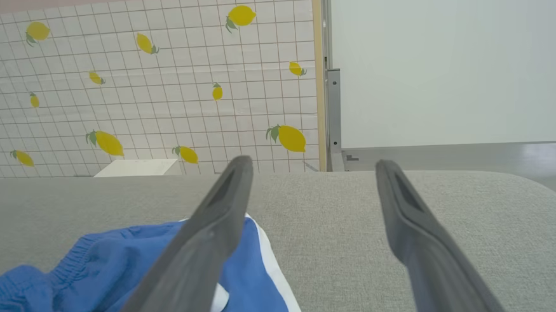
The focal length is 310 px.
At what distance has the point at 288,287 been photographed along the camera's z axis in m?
0.253

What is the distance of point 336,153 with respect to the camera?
3.613 ft

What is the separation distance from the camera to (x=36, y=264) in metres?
0.319

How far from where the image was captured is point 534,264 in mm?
258

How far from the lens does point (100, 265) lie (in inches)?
8.41

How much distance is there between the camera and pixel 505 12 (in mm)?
853

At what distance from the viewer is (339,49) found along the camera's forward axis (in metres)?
0.976

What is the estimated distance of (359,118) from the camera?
1071 mm

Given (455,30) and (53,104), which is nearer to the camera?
(455,30)

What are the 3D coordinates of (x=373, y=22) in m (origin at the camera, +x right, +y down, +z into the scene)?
(0.293, -0.410, 0.923)

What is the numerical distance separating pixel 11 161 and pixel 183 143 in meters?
0.649

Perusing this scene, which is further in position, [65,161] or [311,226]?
[65,161]

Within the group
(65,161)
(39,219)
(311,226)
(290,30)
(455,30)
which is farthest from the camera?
(65,161)

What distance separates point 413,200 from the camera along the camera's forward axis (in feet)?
0.283

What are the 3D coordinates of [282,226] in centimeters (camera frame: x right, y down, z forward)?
(0.5, 7.4, 33.6)

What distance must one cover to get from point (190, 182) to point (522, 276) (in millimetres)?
391

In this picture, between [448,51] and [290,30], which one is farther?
[448,51]

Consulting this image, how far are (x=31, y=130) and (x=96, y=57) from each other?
38.1 centimetres

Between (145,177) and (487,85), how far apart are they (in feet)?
3.363

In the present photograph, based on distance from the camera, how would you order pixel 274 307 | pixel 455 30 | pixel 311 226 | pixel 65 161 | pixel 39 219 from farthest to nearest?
pixel 65 161 > pixel 455 30 > pixel 39 219 > pixel 311 226 > pixel 274 307

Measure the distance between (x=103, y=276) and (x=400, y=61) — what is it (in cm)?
98.2

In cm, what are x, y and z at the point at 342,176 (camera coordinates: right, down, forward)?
(9.1, 2.9, 43.7)

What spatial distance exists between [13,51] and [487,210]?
123.7 centimetres
